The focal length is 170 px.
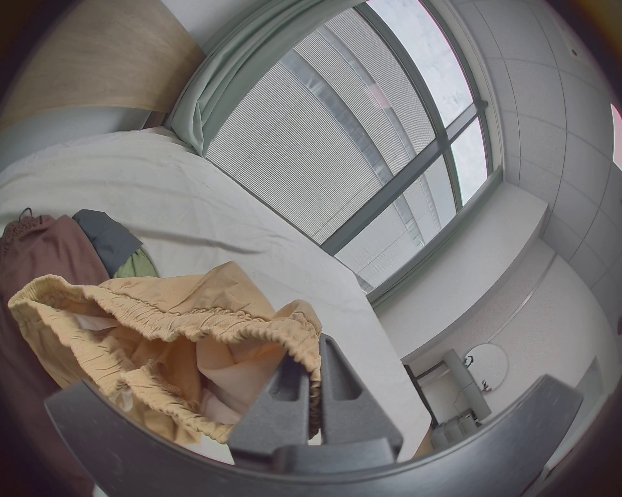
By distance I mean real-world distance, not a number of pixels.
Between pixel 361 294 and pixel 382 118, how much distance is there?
1.45m

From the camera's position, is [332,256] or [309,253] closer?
[309,253]

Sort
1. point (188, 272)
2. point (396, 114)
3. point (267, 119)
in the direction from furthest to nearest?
1. point (396, 114)
2. point (267, 119)
3. point (188, 272)

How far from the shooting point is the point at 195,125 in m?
0.66

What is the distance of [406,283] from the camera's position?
1.90 metres

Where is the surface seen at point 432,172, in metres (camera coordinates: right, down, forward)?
(1.231, -0.763, 1.350)

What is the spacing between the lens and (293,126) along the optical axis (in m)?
0.94

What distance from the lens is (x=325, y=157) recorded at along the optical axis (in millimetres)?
1124

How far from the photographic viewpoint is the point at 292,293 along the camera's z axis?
61.3cm

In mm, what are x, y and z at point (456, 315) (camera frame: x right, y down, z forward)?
(1598, 723, 1386)

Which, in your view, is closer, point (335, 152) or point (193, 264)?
point (193, 264)

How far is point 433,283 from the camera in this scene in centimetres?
170.1

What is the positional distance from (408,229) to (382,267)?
0.53 m

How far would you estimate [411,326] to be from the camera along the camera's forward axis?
1.65 m

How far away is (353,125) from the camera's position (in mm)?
1025

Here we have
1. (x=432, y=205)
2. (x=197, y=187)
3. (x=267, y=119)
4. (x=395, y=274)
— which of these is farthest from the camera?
(x=395, y=274)

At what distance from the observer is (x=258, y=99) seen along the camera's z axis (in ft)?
2.54

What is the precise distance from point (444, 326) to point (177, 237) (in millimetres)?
2274

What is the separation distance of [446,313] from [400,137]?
1.84 m

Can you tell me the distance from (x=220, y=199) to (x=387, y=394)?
1119 millimetres

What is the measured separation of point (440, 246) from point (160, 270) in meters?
2.44

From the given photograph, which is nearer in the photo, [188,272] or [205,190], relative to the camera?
[188,272]

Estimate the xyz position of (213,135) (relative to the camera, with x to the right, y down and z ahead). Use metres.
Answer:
(-0.560, -0.659, 0.776)
